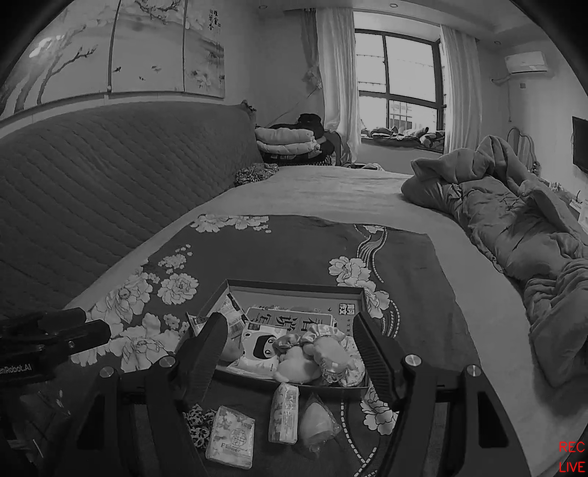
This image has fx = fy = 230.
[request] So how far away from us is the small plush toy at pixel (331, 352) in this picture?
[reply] 10.4 inches
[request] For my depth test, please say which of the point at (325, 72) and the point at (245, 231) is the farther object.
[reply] The point at (325, 72)
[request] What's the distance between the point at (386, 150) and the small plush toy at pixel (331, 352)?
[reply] 113.7 inches
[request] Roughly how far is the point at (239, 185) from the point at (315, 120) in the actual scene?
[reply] 64.2 inches
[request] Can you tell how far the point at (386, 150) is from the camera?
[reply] 97.2 inches
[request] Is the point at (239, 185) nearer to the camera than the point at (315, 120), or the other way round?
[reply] The point at (239, 185)
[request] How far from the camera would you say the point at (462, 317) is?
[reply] 14.3 inches
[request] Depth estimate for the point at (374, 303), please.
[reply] 17.1 inches
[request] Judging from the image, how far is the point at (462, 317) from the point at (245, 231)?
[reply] 25.9 inches
